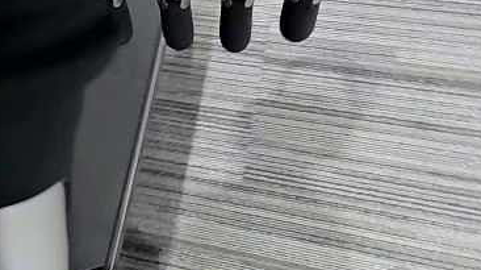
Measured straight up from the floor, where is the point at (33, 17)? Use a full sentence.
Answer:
Relative to the floor, the height of the point at (33, 17) is 55.3 centimetres.
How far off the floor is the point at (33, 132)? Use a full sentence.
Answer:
Relative to the floor, the height of the point at (33, 132) is 53.9 centimetres.
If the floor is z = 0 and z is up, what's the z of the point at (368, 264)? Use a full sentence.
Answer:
Measured up from the floor, the point at (368, 264) is at 0.0 centimetres.
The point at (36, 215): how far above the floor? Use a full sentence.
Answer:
Measured up from the floor, the point at (36, 215) is at 52.6 centimetres.
